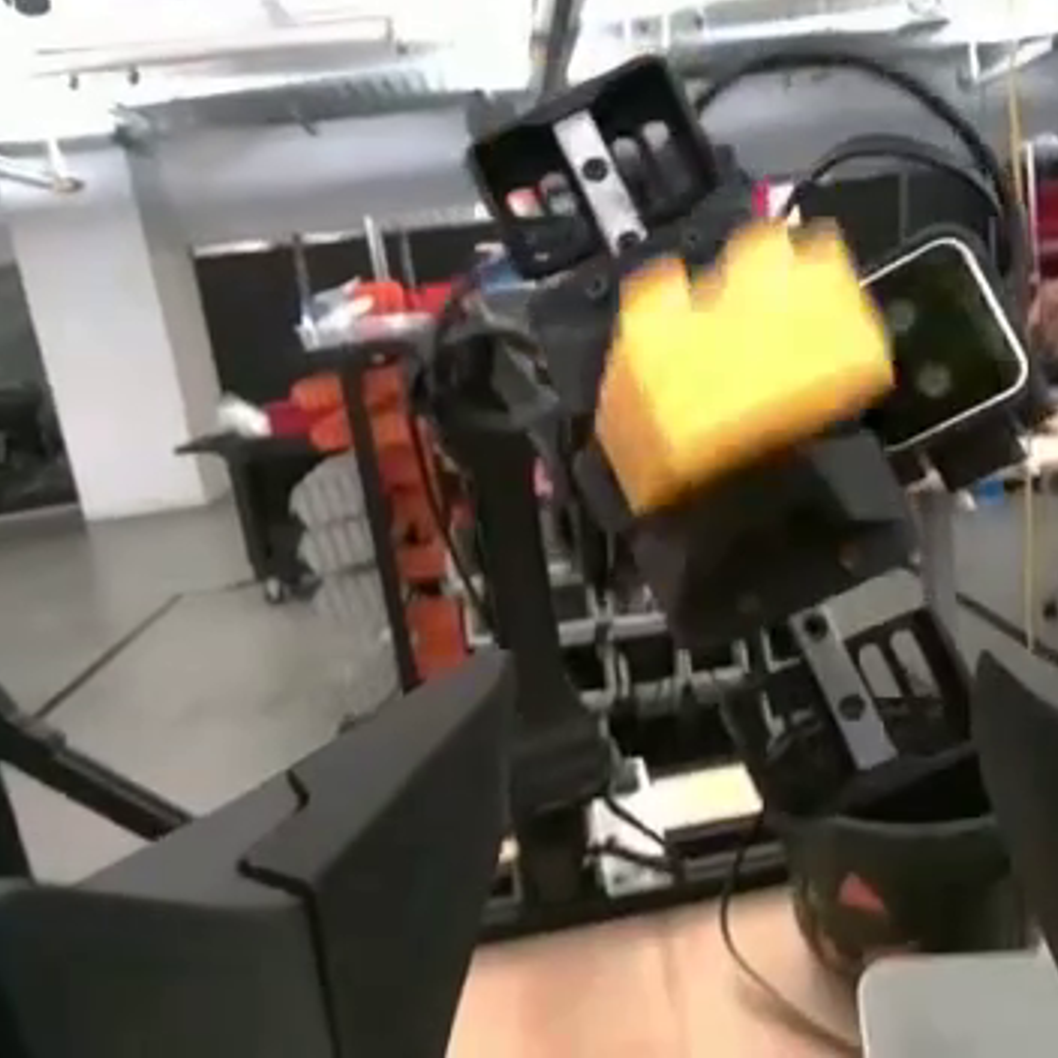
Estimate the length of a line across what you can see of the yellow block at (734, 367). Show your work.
True span ≈ 3.1 cm
Endpoints: (695, 284), (774, 453)
Apparent span = sqrt((774 - 695)^2 + (453 - 284)^2) = 187 px
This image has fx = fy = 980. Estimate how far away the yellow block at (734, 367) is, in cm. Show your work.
Depth = focal length * true span / apparent span = 980 * 3.1 / 187 = 16.2 cm
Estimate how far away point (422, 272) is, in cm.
443.6
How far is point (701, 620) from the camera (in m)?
0.216
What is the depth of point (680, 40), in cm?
460.3
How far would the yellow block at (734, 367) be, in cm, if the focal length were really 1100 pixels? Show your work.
Depth = focal length * true span / apparent span = 1100 * 3.1 / 187 = 18.2 cm
